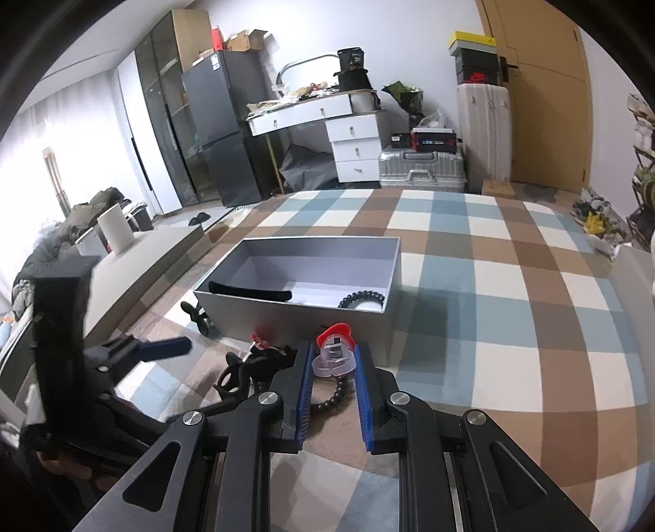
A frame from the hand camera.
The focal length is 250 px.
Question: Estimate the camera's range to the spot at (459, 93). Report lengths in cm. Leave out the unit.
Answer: 109.7

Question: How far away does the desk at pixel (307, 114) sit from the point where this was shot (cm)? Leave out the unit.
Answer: 138.5

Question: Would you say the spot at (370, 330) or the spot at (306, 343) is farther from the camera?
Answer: spot at (370, 330)

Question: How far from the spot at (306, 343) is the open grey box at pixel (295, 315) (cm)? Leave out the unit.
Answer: 7.3

